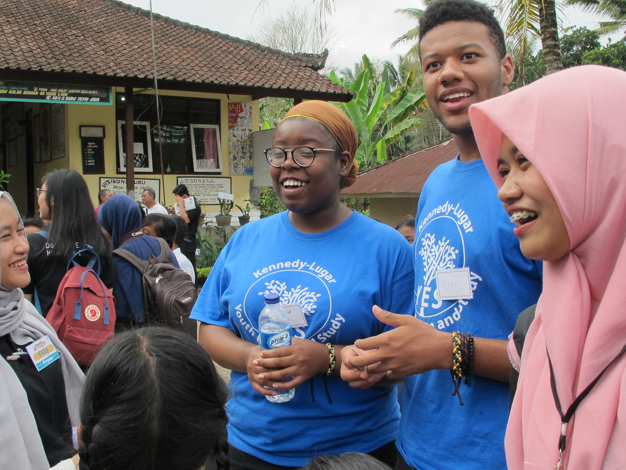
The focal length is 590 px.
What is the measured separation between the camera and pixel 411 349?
5.58ft

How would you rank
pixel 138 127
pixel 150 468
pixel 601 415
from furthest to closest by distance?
pixel 138 127, pixel 150 468, pixel 601 415

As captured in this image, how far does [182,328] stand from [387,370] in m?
2.57

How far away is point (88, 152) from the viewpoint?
13.2m

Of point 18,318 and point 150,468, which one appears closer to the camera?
point 150,468

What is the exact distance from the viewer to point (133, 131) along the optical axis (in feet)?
43.8

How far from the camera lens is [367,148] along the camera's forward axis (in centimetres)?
1927

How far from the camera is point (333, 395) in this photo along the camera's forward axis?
203cm

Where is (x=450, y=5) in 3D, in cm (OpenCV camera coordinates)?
(47, -79, 203)

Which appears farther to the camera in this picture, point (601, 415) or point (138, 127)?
point (138, 127)

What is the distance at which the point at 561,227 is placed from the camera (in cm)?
130

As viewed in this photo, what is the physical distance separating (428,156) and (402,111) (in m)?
6.17

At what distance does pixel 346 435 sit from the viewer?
6.59ft

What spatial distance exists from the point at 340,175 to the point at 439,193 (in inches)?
16.5

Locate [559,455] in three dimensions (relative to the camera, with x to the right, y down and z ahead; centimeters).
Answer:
(53, 48, 128)

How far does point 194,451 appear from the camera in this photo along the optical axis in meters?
1.56

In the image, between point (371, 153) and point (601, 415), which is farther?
point (371, 153)

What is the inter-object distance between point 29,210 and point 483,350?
16.0 m

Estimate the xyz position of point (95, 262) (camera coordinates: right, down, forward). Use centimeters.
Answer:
(-137, 18, 366)

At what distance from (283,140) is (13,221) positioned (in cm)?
112

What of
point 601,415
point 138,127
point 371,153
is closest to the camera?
point 601,415

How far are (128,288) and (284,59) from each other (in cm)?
1341

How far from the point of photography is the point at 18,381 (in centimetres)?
205
